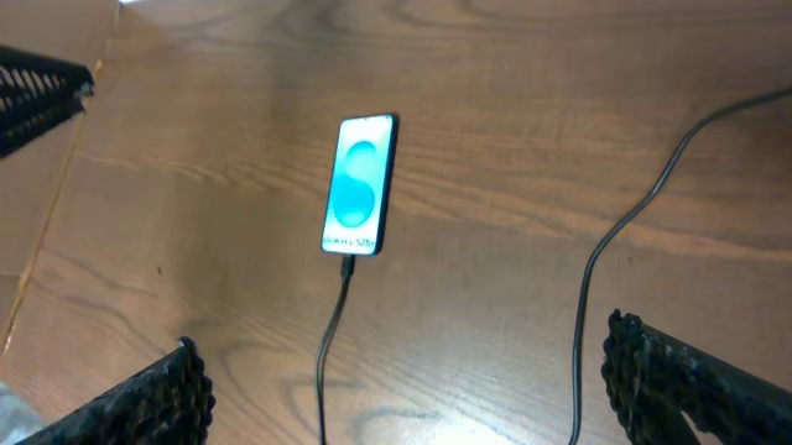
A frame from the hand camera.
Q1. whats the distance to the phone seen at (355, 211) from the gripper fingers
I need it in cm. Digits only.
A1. 35.0

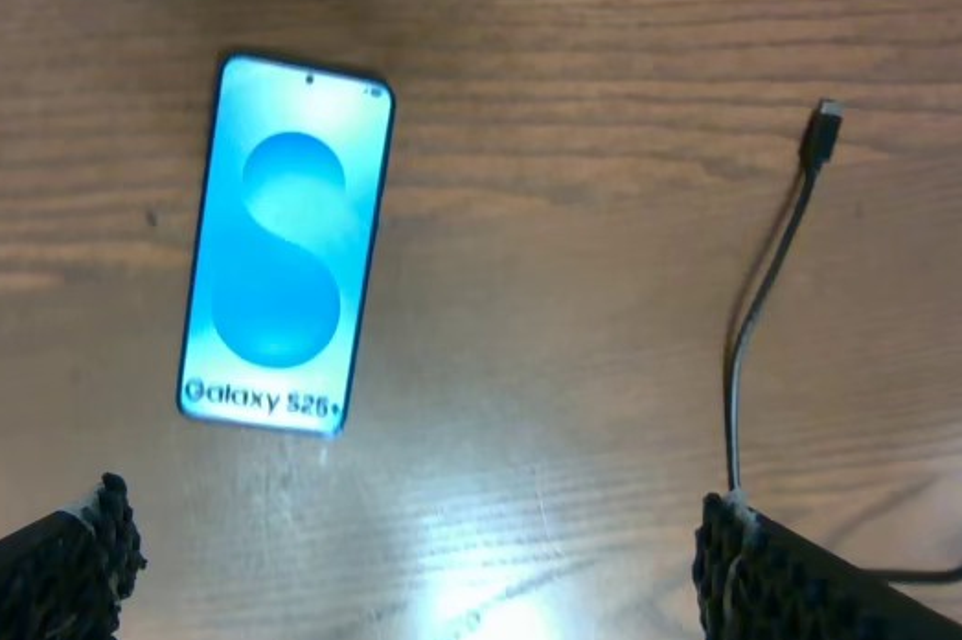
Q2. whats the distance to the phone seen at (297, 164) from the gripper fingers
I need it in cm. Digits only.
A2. 19.4

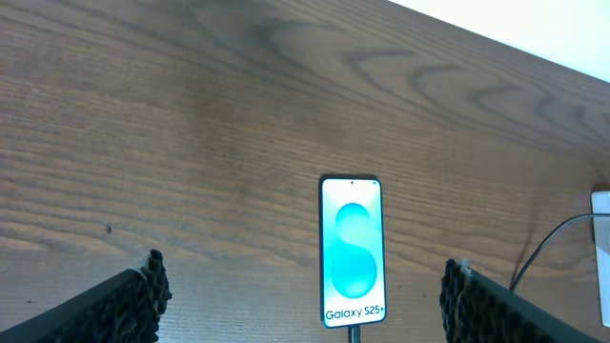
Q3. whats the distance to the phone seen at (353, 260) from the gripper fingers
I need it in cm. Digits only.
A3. 25.2

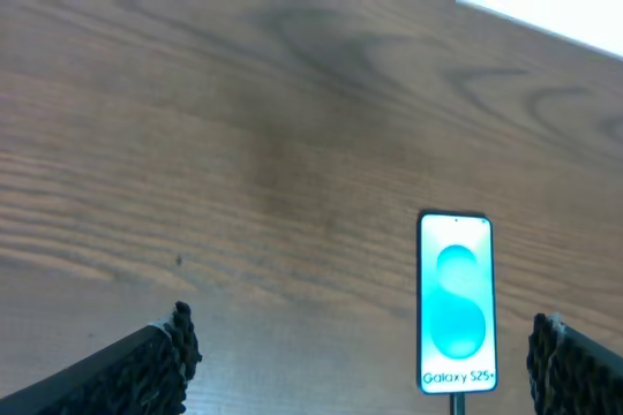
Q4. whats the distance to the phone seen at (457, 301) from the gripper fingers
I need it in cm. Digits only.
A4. 26.0

